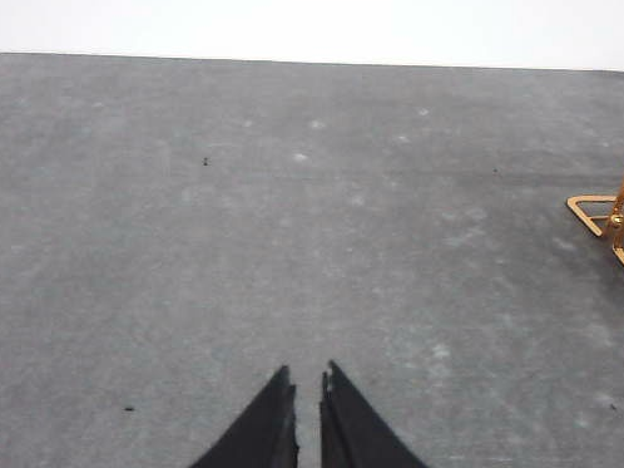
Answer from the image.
(1) i need the depth for the grey table at pixel (204, 222)
Solution: 38.4 centimetres
(2) i need the depth for the spot at pixel (198, 8)
Solution: 66.8 centimetres
(3) i need the depth for the spot at pixel (244, 106)
Solution: 57.4 centimetres
(4) i need the depth for the spot at pixel (600, 410)
Solution: 26.3 centimetres
(5) i need the depth for the spot at pixel (222, 261)
Solution: 34.7 centimetres
(6) i need the depth for the spot at pixel (399, 25)
Solution: 68.5 centimetres
(7) Which is nearer to the camera, would you say: the spot at pixel (252, 311) or the spot at pixel (182, 65)?
Solution: the spot at pixel (252, 311)
